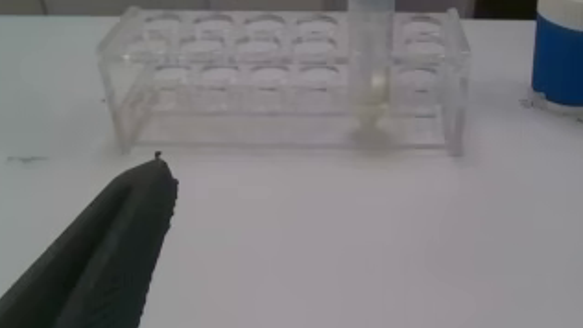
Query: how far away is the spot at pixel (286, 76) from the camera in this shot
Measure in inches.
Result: 15.7 inches
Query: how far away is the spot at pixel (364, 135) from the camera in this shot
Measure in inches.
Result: 16.7 inches
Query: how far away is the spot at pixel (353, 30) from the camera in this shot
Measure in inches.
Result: 15.1 inches
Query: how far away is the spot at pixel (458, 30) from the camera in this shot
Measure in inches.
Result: 15.8 inches
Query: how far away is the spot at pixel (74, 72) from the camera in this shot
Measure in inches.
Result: 21.3 inches
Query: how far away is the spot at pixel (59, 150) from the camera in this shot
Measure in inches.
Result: 17.4 inches
